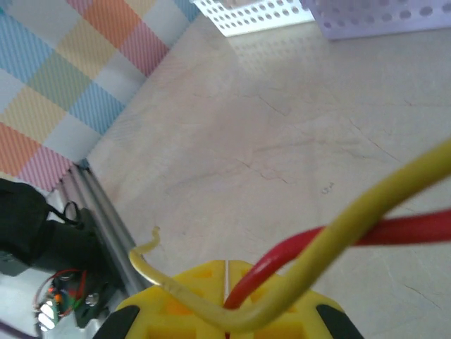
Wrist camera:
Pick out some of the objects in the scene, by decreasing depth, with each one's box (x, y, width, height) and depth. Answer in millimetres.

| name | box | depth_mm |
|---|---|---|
| colorful checkered cloth | [0, 0, 198, 191] | 567 |
| white plastic basket | [192, 0, 122, 37] | 372 |
| purple plastic basket | [305, 0, 146, 40] | 273 |

